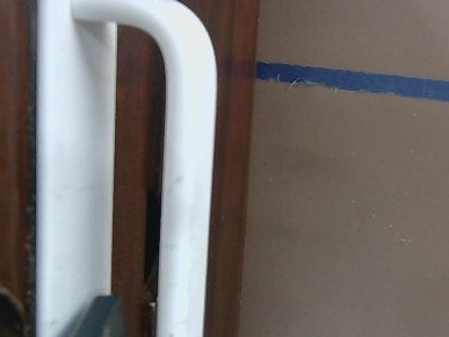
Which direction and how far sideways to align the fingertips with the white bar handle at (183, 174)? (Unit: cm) 2.6 to the left
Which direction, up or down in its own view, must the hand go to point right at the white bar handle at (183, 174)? up
